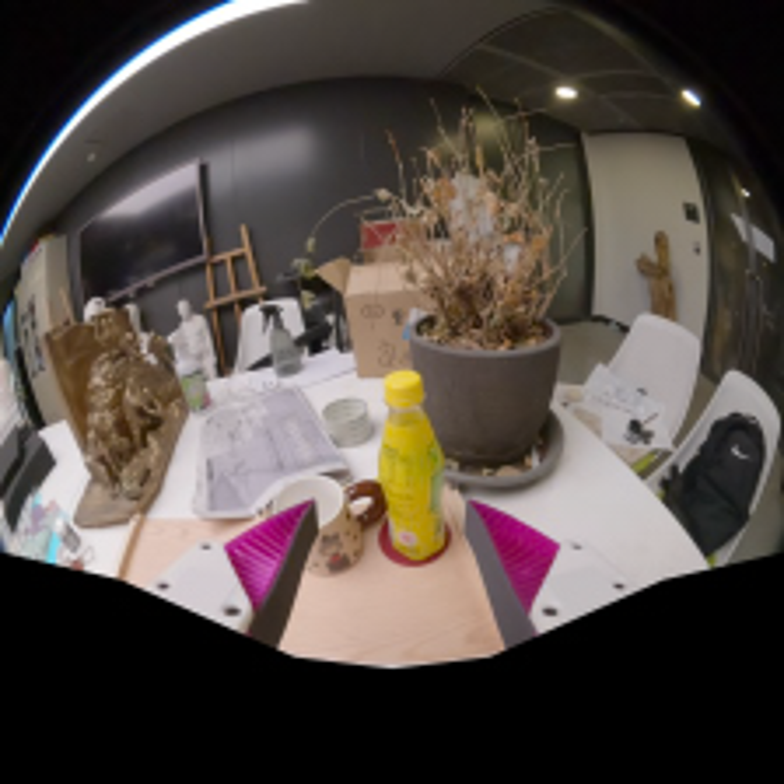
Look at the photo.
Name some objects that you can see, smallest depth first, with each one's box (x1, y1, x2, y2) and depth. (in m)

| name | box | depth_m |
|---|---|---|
| yellow bottle | [378, 371, 444, 560] | 0.253 |
| ceramic mug | [273, 476, 385, 578] | 0.299 |
| red round coaster | [378, 518, 452, 567] | 0.342 |
| gray plant pot | [410, 318, 560, 466] | 0.368 |
| gray tray | [444, 410, 564, 490] | 0.465 |
| cardboard box | [318, 259, 427, 378] | 0.674 |
| spray bottle | [259, 304, 301, 378] | 0.821 |
| white chair | [234, 298, 304, 371] | 1.636 |
| wooden easel | [203, 224, 266, 371] | 2.081 |

